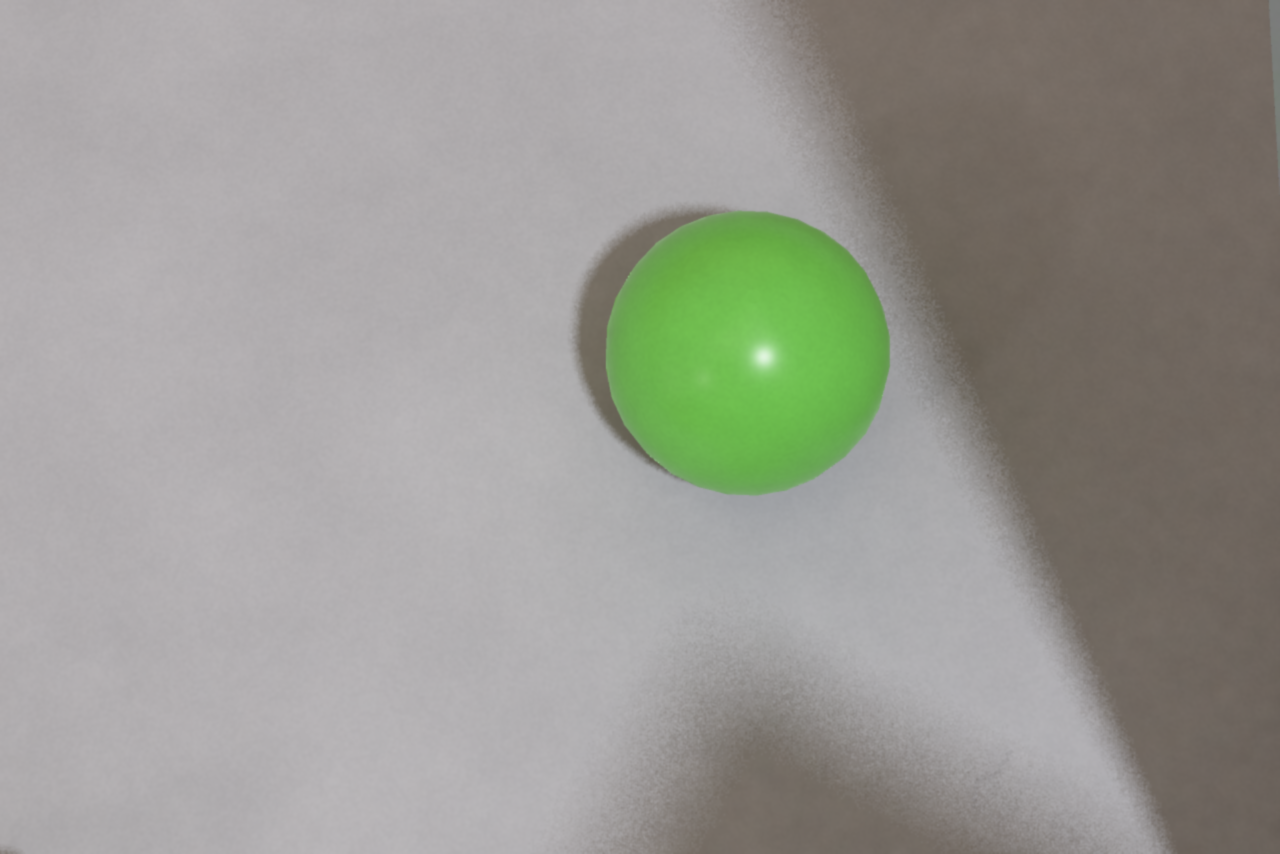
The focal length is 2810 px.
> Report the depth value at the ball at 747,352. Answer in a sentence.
Along the camera's viewing axis, the ball at 747,352 is 14.7 inches out.
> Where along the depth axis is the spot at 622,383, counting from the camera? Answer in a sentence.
The distance from the camera to the spot at 622,383 is 15.2 inches.
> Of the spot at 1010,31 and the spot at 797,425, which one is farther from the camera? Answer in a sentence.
Depth comparison of the spot at 797,425 and the spot at 1010,31: the farther is the spot at 1010,31.
